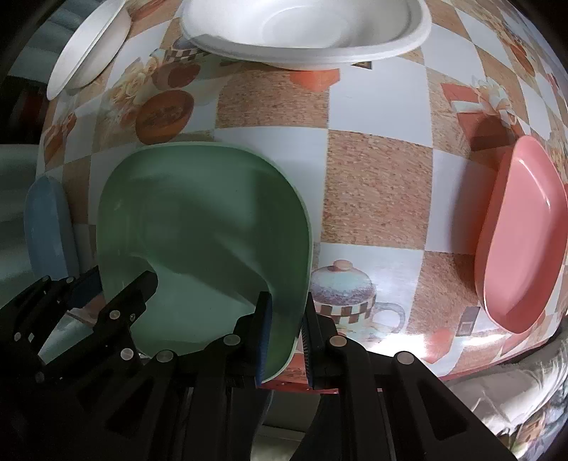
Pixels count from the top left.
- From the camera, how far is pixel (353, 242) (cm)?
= 14.7
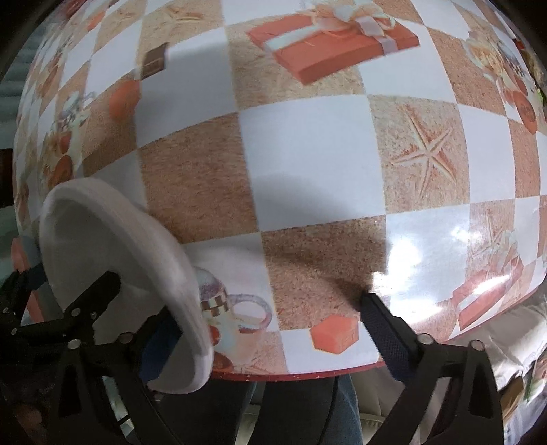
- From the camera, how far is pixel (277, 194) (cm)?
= 9.8
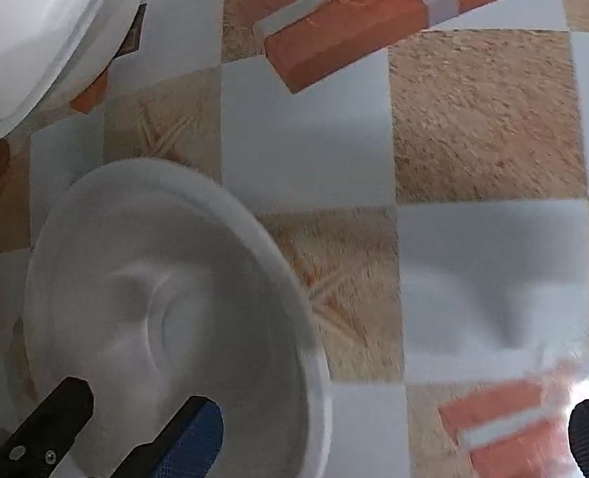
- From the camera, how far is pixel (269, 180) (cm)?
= 16.4
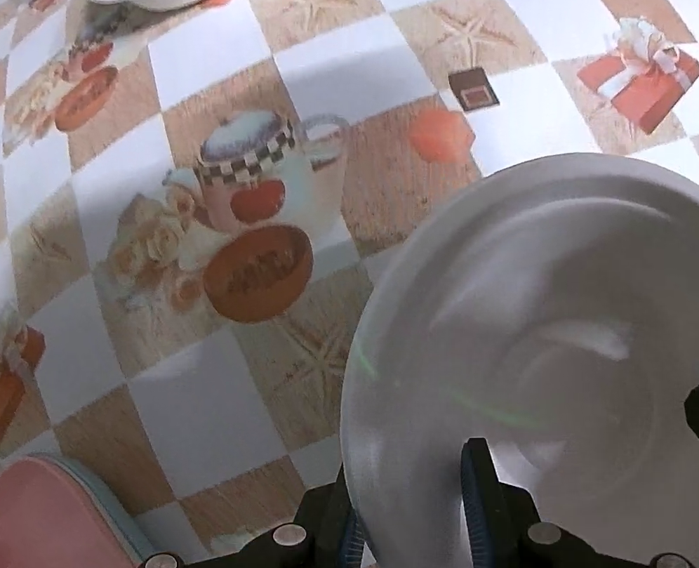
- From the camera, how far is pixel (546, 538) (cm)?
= 6.5
